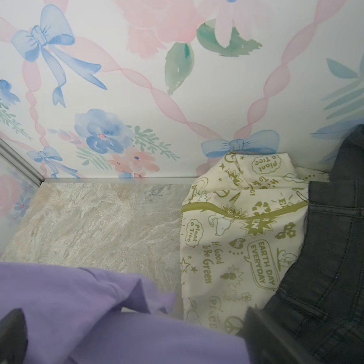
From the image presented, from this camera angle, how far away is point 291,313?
0.352 metres

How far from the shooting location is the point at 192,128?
1.630 ft

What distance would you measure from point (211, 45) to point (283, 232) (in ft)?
0.942

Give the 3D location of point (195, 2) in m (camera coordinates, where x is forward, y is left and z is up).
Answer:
(0.326, -0.014, 0.219)

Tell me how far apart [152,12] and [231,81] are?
6.00 inches

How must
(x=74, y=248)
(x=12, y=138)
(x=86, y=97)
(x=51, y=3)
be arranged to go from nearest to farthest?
(x=51, y=3), (x=86, y=97), (x=74, y=248), (x=12, y=138)

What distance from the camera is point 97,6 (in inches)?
13.44

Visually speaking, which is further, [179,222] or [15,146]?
[15,146]

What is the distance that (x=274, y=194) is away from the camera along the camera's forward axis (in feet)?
1.495

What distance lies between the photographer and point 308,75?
1.248 feet

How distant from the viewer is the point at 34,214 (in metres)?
0.696

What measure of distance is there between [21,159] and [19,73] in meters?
0.370

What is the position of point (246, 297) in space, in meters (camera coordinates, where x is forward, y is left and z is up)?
(0.401, -0.096, -0.169)

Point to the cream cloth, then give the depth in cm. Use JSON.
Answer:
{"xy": [234, 237], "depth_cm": 42.1}

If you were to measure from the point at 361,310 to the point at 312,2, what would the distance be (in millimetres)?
338

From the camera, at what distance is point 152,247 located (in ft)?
1.705

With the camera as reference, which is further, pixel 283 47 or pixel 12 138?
pixel 12 138

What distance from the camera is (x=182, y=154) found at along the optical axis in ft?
1.839
